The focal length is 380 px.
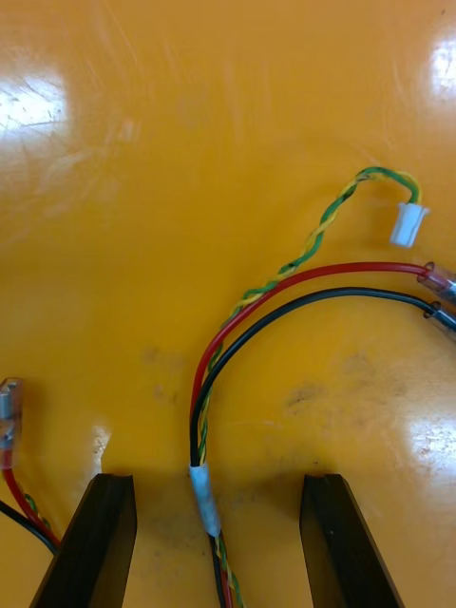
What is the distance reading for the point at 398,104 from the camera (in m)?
0.074

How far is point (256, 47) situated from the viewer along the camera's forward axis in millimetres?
72

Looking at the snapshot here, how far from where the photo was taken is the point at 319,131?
0.076 metres

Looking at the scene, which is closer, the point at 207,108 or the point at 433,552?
the point at 207,108

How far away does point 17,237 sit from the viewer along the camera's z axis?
0.084 metres

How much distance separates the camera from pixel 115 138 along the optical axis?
0.078m

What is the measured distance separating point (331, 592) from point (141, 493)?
5.3 cm

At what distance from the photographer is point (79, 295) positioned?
0.087 metres

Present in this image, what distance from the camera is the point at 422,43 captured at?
0.233ft

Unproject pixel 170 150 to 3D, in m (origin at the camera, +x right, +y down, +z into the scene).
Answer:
(-0.010, -0.032, 0.078)

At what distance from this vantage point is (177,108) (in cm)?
7.5

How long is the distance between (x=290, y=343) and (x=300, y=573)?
0.243ft

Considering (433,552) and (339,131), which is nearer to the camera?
(339,131)

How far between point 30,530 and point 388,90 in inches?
5.34

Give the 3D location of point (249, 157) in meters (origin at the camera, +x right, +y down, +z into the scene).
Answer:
(0.006, -0.030, 0.078)

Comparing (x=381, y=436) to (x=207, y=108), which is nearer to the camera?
(x=207, y=108)

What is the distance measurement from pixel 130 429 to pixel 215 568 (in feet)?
0.168

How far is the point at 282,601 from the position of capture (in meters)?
0.114

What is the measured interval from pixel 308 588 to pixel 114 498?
0.069 metres

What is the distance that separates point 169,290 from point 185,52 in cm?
4.8

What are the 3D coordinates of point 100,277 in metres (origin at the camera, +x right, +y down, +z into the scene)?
(-0.028, -0.006, 0.086)
